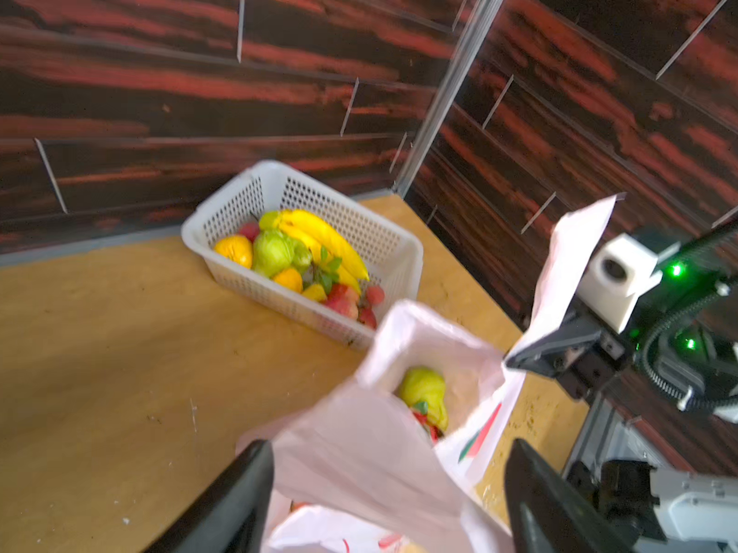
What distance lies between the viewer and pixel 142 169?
48.4 centimetres

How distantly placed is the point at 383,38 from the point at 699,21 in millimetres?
486

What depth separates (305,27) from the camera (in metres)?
0.47

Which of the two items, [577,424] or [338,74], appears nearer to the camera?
[338,74]

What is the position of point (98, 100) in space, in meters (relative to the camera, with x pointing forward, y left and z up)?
(0.397, 0.323, 0.197)

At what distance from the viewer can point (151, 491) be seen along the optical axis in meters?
0.35

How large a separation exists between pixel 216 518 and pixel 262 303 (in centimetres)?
48.1

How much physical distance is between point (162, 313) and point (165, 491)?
8.72 inches

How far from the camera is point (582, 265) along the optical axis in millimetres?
213

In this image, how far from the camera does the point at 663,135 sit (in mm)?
504

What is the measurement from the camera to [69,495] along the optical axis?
32.7 centimetres

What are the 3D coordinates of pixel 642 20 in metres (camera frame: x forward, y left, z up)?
(0.492, -0.450, 0.393)

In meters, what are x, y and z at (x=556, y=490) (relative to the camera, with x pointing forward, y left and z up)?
(0.066, -0.042, -0.045)

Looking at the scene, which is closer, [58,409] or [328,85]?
[58,409]

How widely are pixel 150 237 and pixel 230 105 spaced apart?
247 millimetres

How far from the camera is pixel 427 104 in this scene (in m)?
0.78

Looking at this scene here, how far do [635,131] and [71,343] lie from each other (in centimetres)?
91.2

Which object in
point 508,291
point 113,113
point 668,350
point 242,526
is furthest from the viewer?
point 508,291

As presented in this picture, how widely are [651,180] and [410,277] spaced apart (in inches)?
18.09

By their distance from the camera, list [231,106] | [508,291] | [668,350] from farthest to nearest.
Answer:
[508,291] > [231,106] > [668,350]

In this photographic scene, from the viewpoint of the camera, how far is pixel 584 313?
0.897 feet

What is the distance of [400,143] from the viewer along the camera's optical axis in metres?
0.82

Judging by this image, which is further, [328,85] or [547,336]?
[328,85]
